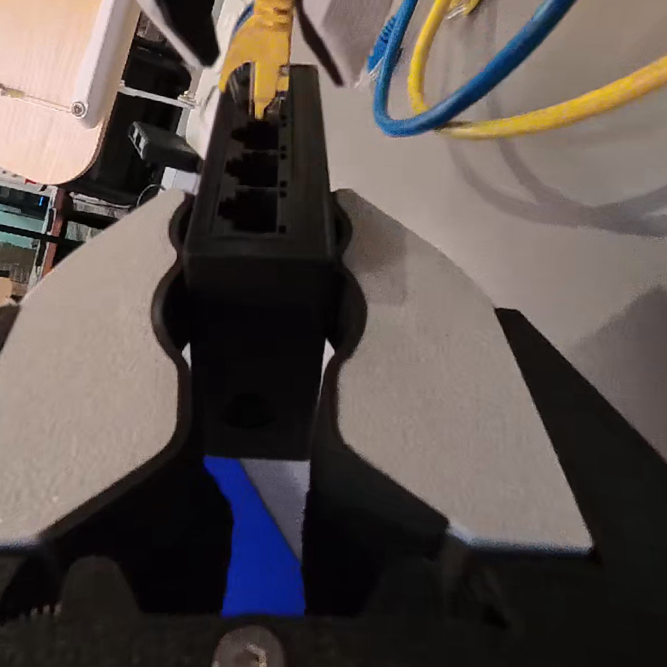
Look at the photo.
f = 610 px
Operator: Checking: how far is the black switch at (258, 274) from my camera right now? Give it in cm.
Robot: 9.4 centimeters
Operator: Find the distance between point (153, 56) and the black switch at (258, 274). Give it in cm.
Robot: 193.6 centimeters
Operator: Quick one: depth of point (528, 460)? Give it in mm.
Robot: 76 millimeters
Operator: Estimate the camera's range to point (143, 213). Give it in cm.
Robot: 10.9 centimeters
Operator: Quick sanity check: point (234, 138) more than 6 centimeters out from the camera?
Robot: Yep
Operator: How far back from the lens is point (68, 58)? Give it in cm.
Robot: 44.5 centimeters
